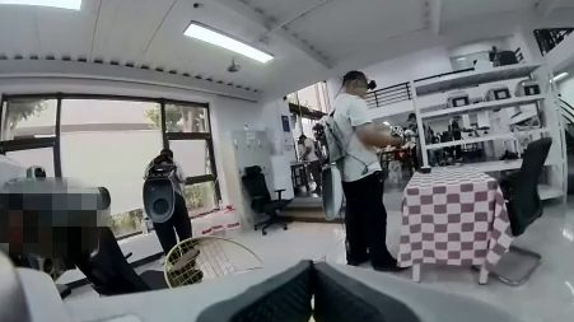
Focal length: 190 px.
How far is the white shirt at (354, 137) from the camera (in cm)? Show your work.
True size: about 67.9 cm
Endpoints: (346, 93), (362, 177)
Size in the image = sqrt((362 - 346)^2 + (177 - 93)^2) = 86 px
Depth = focal length * true size / size in the image = 190 * 67.9 / 86 = 150.0 cm
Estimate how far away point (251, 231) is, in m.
3.55
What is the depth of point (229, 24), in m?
2.09
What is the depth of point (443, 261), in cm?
114.5
